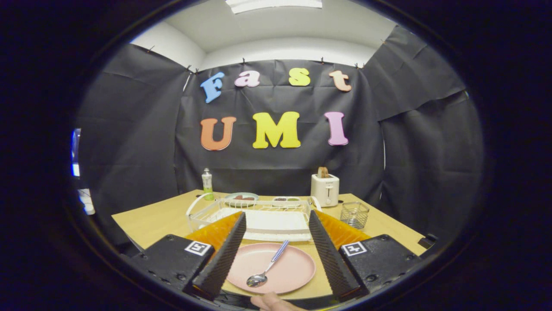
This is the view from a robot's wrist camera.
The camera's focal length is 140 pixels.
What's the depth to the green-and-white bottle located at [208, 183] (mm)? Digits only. 705
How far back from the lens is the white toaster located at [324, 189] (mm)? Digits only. 630
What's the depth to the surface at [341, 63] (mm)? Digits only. 1041
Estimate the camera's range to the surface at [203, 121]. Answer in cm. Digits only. 98.3
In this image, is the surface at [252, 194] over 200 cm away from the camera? No
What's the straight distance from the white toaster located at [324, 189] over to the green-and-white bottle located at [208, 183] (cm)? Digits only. 62.8
